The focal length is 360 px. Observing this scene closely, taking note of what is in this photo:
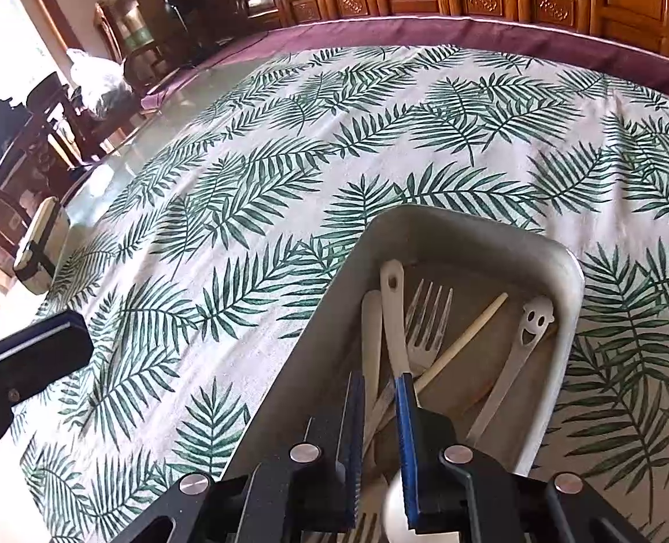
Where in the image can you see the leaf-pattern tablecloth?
(381, 139)

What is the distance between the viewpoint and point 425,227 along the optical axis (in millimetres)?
205

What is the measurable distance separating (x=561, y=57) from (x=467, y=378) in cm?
79.3

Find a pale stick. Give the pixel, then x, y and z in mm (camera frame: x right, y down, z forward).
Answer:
(462, 341), at (74, 40, 194)

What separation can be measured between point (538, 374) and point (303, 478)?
0.157 metres

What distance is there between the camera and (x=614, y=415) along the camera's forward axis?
0.142 meters

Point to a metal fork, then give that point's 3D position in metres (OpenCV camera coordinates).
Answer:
(428, 318), at (0.057, 0.029, 0.212)

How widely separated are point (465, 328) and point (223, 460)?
17.7cm

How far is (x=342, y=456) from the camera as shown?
0.078 meters

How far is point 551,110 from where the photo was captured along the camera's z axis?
301mm

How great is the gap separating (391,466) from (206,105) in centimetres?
63.8

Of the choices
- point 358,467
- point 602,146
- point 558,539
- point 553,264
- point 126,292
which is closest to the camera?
point 558,539

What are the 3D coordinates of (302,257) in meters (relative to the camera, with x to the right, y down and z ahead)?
(-0.025, -0.011, 0.278)

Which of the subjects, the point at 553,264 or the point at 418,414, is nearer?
the point at 418,414

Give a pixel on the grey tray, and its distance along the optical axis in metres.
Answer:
(569,278), 0.154 metres

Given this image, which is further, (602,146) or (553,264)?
(602,146)

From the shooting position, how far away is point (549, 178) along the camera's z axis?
25.0 centimetres

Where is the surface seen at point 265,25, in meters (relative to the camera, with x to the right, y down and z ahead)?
(-0.347, -1.110, 1.311)

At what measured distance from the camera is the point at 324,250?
27.6 centimetres

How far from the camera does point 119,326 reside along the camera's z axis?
0.999 feet

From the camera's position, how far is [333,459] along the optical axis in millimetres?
78
